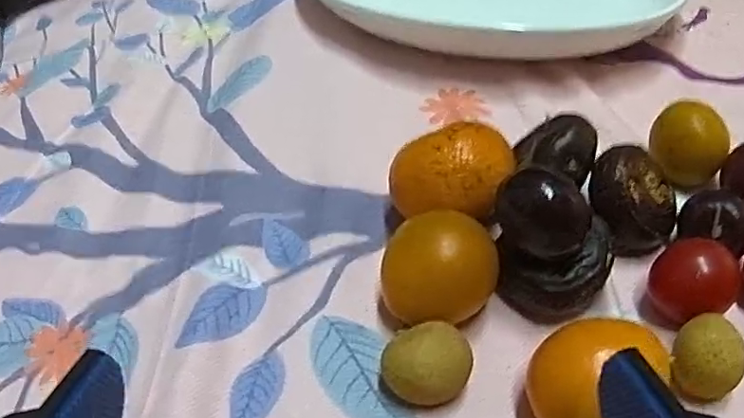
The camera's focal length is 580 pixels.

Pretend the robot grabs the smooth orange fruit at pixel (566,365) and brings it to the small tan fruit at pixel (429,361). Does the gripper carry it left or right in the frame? Left
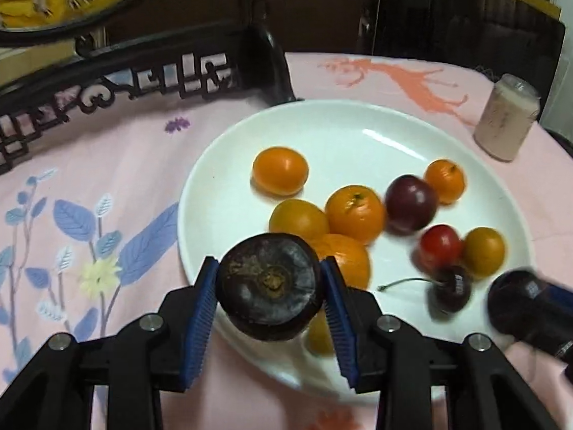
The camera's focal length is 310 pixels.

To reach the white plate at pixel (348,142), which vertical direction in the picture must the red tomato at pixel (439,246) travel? Up
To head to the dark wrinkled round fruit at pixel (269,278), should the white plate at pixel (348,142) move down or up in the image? Down
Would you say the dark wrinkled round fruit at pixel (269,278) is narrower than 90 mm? Yes
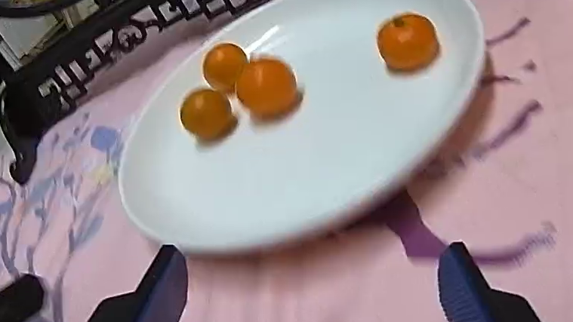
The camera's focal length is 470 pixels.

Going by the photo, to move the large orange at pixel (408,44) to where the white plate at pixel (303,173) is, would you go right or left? Left
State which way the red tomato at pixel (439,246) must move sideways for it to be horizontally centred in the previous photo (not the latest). Left
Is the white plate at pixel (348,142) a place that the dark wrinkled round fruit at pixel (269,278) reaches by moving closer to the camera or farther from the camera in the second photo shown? Farther
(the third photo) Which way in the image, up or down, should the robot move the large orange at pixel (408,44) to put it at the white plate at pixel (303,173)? Down
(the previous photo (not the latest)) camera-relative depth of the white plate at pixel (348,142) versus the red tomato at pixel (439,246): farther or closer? Farther
